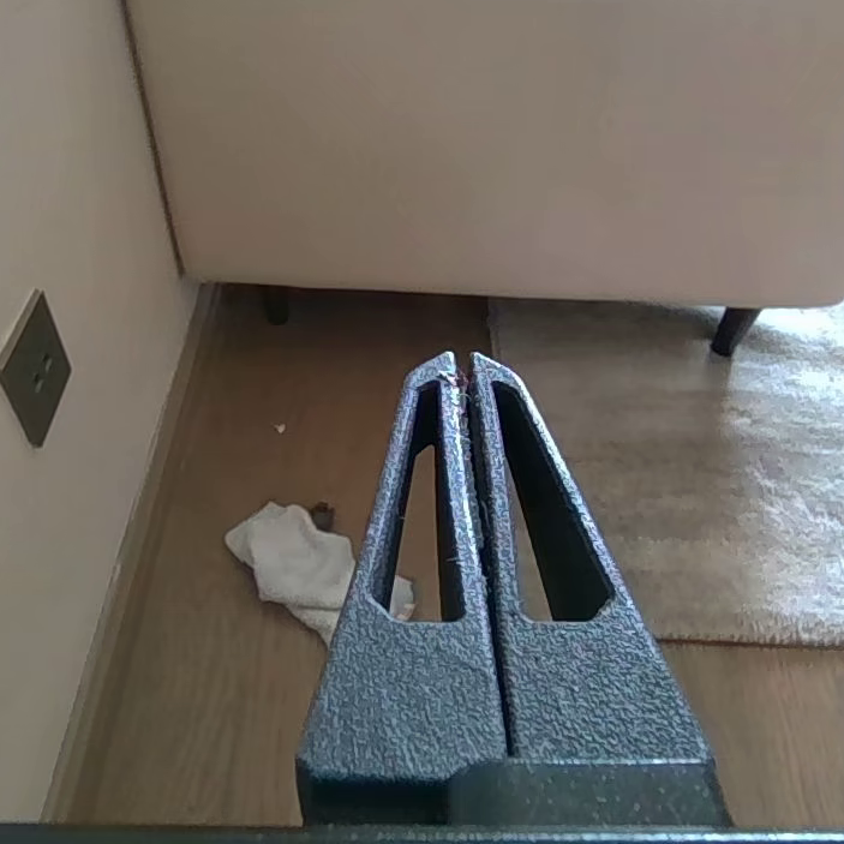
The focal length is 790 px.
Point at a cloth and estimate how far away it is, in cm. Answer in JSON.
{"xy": [300, 560], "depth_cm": 85.2}
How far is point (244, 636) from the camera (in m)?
0.827
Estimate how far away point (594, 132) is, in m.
0.809
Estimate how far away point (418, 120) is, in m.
0.804
